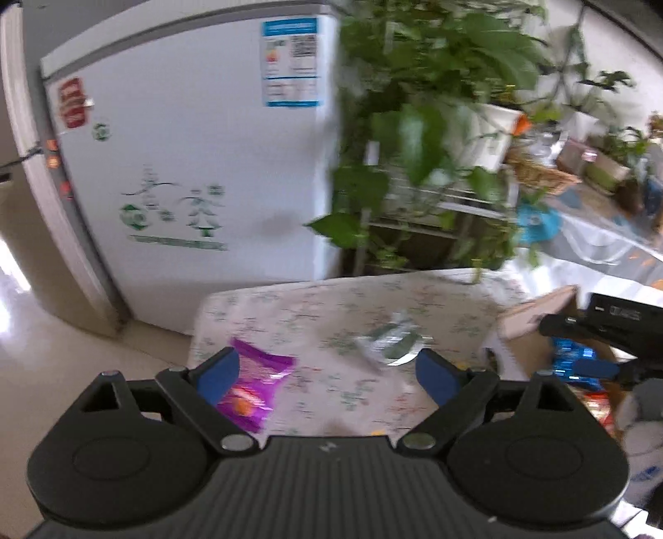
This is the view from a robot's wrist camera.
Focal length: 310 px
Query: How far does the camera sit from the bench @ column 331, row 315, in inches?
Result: 17.9 inches or so.
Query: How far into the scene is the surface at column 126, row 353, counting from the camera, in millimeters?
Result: 689 millimeters from the camera.
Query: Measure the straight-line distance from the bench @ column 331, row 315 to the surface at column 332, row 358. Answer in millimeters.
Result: I'd say 78 millimeters.
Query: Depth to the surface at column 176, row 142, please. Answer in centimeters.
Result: The surface at column 176, row 142 sits about 36.0 centimeters away.
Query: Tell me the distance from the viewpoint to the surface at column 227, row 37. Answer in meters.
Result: Estimated at 0.256 meters.
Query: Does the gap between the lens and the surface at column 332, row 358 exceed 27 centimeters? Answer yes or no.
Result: Yes.
